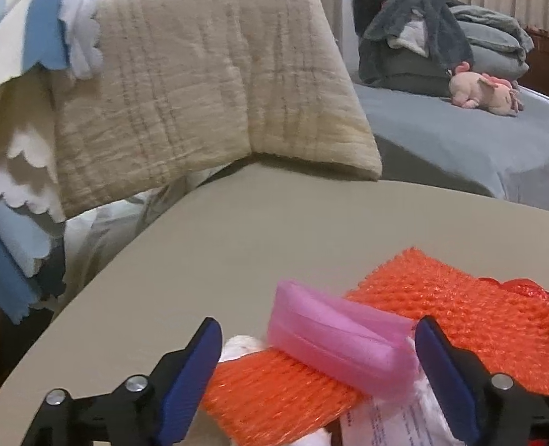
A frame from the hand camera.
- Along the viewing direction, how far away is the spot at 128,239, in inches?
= 46.7
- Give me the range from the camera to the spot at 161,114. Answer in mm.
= 339
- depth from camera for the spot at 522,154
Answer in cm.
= 58.2
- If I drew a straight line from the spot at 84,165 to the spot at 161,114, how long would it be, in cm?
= 11.7
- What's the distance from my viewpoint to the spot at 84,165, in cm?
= 32.9
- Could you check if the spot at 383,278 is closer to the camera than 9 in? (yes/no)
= yes
